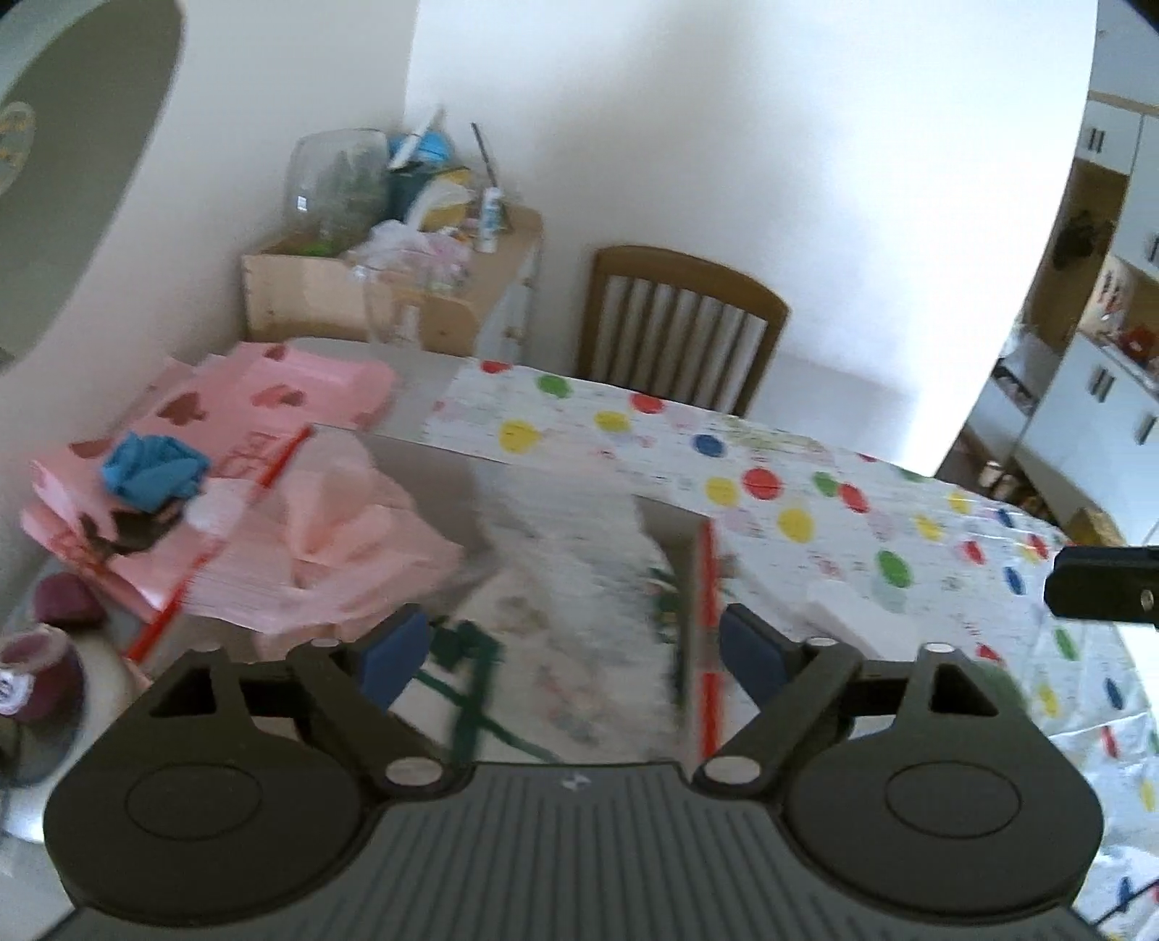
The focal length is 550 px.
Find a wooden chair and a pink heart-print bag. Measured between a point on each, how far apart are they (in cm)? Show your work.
Wooden chair: at (681, 334), depth ≈ 119.3 cm
Pink heart-print bag: at (290, 391), depth ≈ 49.1 cm
Gap across the image ≈ 58.4 cm
Depth gap = 119.3 - 49.1 = 70.2 cm
Distance = √(gap across the image² + depth gap²) = √(58.4² + 70.2²) = 91.3 cm
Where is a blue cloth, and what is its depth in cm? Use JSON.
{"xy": [153, 471], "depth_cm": 35.0}
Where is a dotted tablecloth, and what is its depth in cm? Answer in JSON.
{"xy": [797, 507], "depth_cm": 52.7}
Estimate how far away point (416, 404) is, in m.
0.538
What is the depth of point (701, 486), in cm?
52.4
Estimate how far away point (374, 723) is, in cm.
6.6
